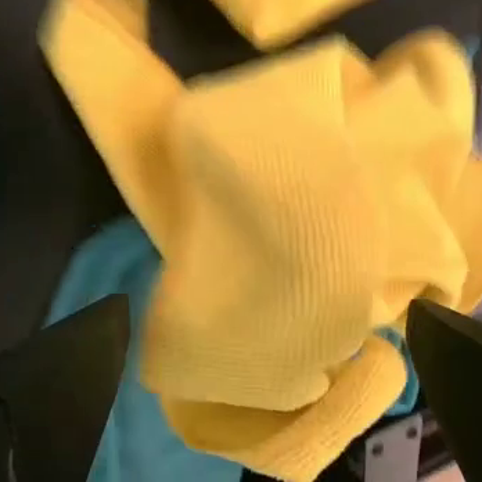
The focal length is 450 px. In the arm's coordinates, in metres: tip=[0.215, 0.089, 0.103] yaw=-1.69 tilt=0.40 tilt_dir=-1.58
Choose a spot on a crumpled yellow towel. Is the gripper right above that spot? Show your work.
Crumpled yellow towel: pixel (298, 207)
Where the gripper would land: (236, 275)
Gap right in the image ≈ 0.017 m
Gap up in the image ≈ 0.019 m
Image right, in the arm's axes = (cos(yaw), sin(yaw)) = (cos(-1.69), sin(-1.69)) = (-0.119, -0.993)
Image up, in the arm's axes = (-sin(yaw), cos(yaw)) = (0.993, -0.119)
Move = gap right × image right + gap up × image up = 0.017 × (-0.119, -0.993) + 0.019 × (0.993, -0.119) = (0.017, -0.019) m
Target = tip + move = (0.215, 0.089) + (0.017, -0.019) = (0.232, 0.070) m
Distance to move = √(0.017² + (-0.019)²) = 0.025 m
Lined up (within 0.02 m)? 0.025 ≥ 0.02, so no
